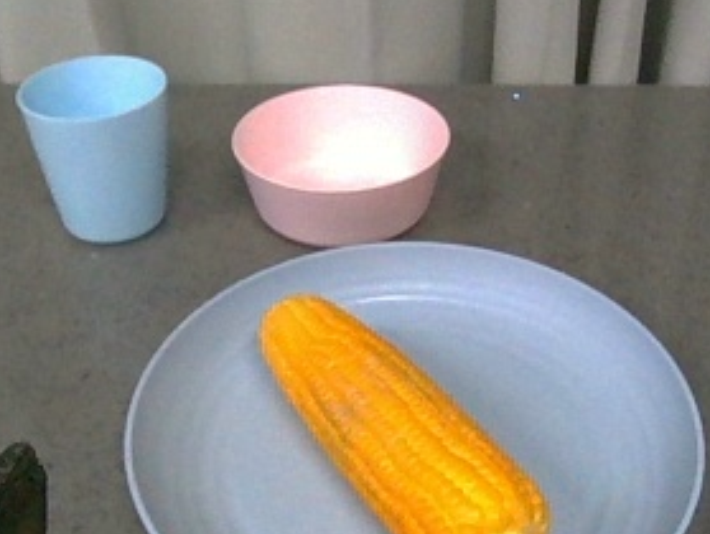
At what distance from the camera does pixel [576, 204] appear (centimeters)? Approx. 59.1 centimeters.
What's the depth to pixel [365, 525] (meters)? Approx. 0.390 meters.
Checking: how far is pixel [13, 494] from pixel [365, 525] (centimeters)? Approx. 31.0 centimeters.
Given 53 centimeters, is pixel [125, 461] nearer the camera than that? Yes.
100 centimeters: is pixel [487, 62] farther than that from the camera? No.
